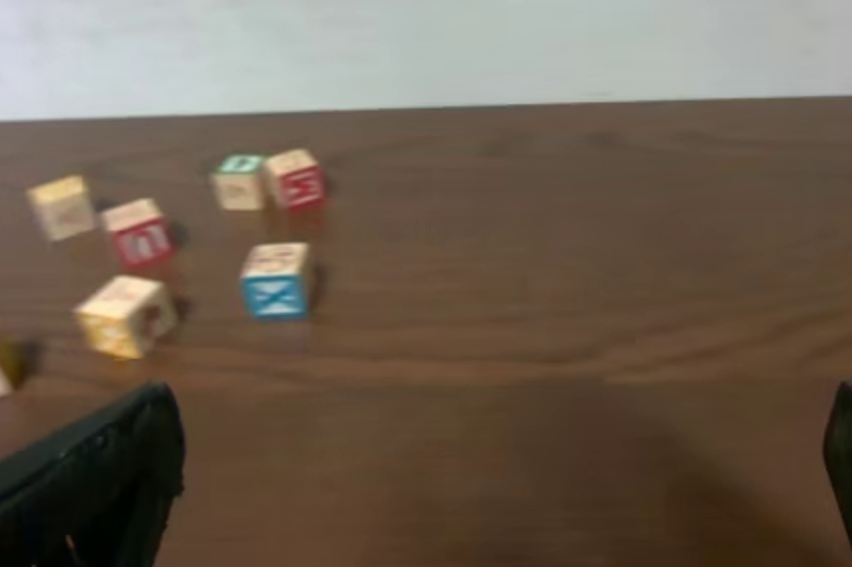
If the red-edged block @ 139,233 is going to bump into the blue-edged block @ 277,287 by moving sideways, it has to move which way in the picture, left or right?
Right
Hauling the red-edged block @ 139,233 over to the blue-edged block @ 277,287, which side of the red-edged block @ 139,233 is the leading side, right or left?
Right
